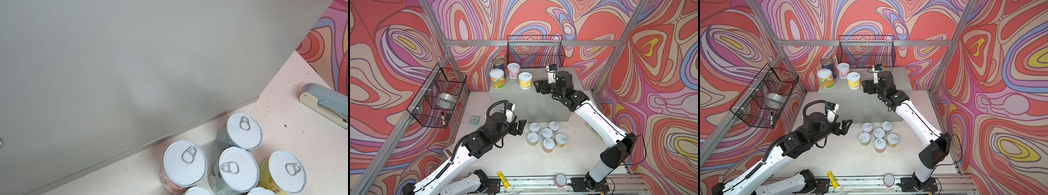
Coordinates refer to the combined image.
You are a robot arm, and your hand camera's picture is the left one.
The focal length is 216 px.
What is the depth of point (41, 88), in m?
0.19
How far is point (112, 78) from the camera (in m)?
0.23
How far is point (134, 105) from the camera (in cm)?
29.0
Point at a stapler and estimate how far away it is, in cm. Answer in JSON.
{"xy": [332, 105], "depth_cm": 55.2}
